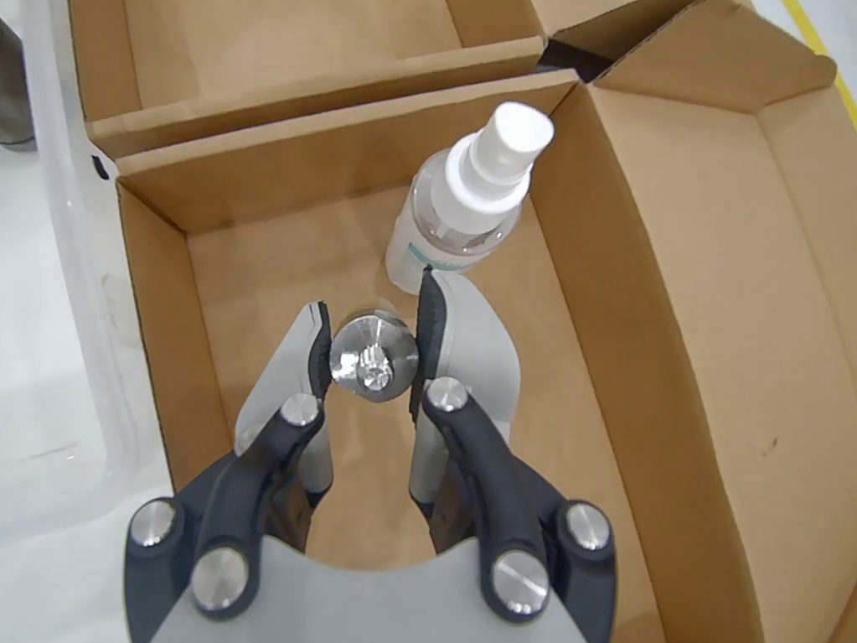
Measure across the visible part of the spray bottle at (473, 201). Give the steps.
Physical size: about 3.9 cm
Opposite edges: (414, 176), (518, 220)
Size in the image = sqrt((518 - 414)^2 + (220 - 176)^2) = 113 px
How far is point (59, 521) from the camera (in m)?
0.20
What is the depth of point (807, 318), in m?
0.24
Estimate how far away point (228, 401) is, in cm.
21.5
